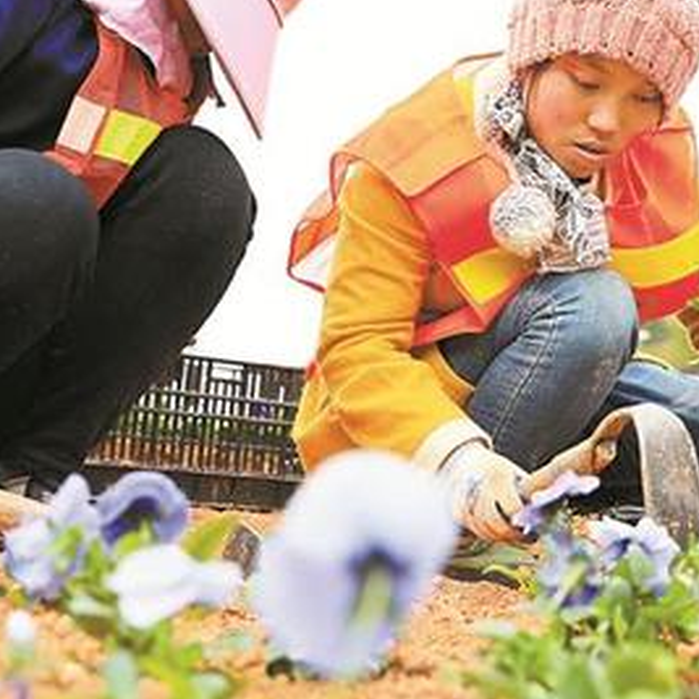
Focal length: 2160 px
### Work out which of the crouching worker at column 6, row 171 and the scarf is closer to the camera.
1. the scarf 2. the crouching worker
2. the crouching worker

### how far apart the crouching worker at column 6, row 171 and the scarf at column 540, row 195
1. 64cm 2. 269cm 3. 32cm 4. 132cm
1. 64cm

